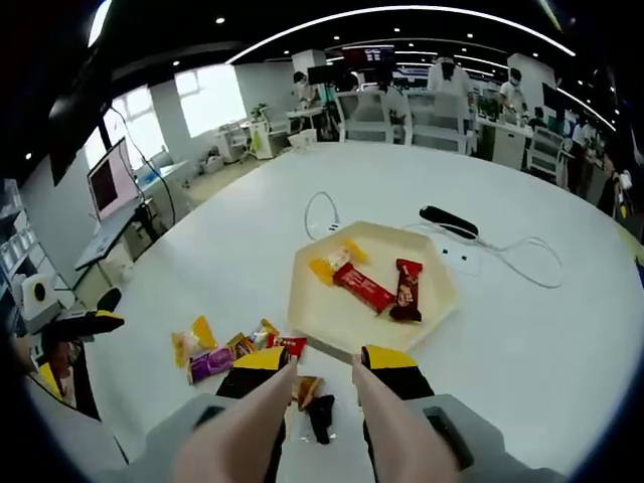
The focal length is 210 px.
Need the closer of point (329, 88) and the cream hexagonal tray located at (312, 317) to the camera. cream hexagonal tray located at (312, 317)
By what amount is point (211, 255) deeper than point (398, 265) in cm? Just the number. 10.9
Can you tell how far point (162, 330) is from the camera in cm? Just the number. 25.5
